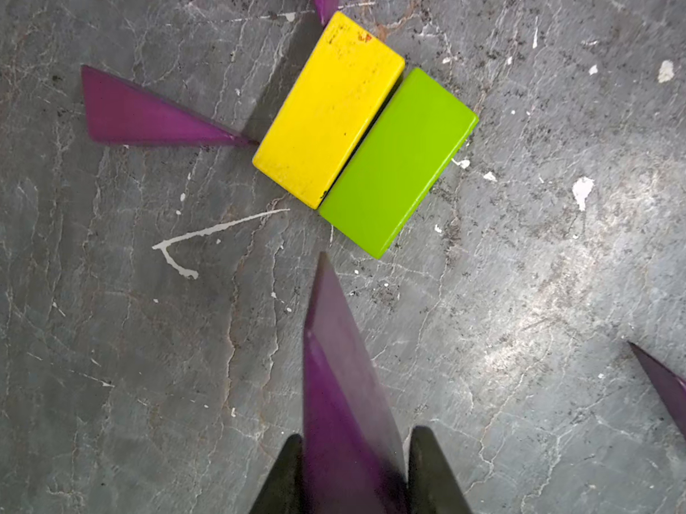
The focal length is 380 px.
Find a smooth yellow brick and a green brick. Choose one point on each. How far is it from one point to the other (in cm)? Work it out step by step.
Smooth yellow brick: at (350, 72), depth ≈ 13.1 cm
Green brick: at (422, 129), depth ≈ 13.2 cm
Offset in the image plane ≈ 3.1 cm
Depth offset = 13.2 − 13.1 = 0.1 cm
Straight-line distance = √(offset in the image plane² + depth offset²) = √(3.1² + 0.1²) = 3.1 cm
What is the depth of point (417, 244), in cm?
16.8
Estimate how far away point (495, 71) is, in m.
0.154
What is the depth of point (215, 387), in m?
0.188
